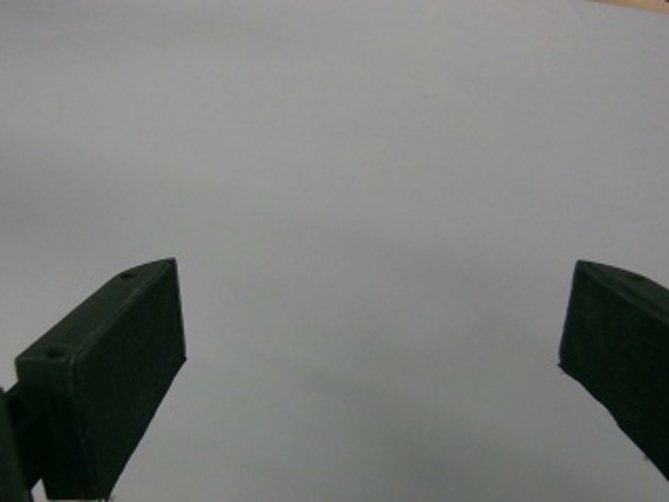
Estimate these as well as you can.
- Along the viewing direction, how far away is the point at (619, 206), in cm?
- 21.2 centimeters
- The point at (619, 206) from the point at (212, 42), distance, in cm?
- 25.2 centimeters
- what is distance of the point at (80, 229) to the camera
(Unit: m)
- 0.185 meters
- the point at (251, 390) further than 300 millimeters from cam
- no
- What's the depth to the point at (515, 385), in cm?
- 15.1 centimeters
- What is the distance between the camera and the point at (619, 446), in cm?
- 14.1 centimeters
